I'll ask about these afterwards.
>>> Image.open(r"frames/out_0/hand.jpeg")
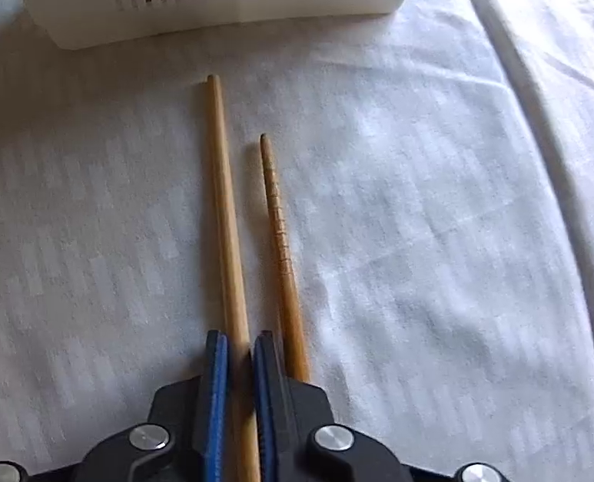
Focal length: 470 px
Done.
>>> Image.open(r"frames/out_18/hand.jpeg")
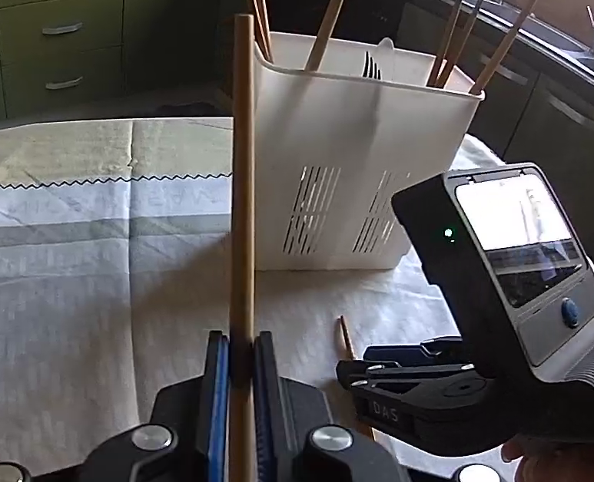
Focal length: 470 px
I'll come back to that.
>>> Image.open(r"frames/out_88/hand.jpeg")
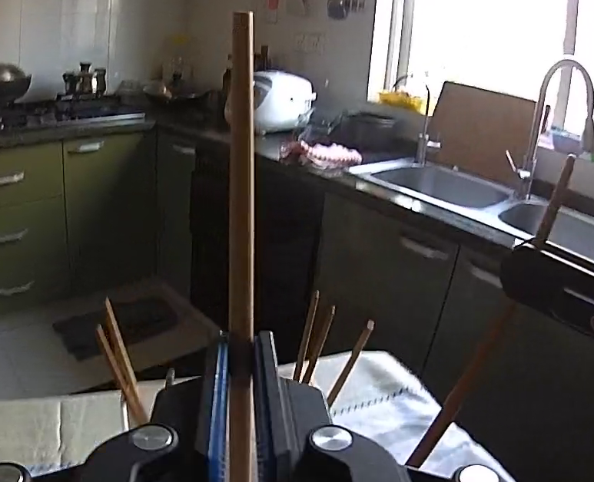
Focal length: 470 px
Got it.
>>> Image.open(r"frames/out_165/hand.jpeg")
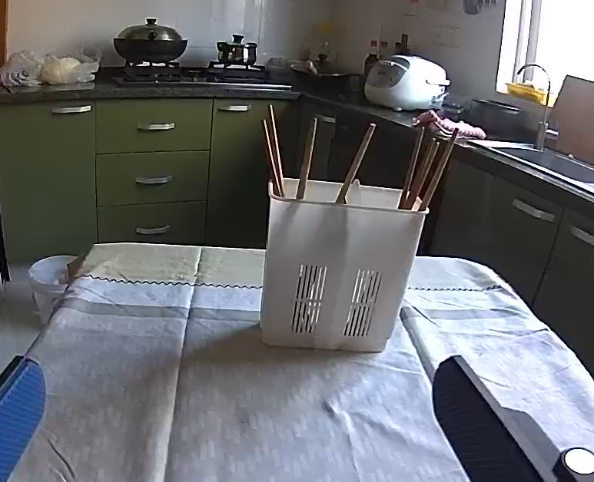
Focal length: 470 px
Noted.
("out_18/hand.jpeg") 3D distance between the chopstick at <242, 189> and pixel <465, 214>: 8 centimeters
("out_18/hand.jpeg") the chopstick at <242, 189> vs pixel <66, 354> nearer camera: The chopstick at <242, 189>
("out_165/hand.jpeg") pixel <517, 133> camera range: 158 centimeters
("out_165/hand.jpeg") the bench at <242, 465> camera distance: 33 centimeters
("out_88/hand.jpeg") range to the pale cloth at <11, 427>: 43 centimeters
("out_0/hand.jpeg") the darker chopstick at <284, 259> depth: 13 centimeters
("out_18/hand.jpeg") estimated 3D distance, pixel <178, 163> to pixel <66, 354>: 22 centimeters
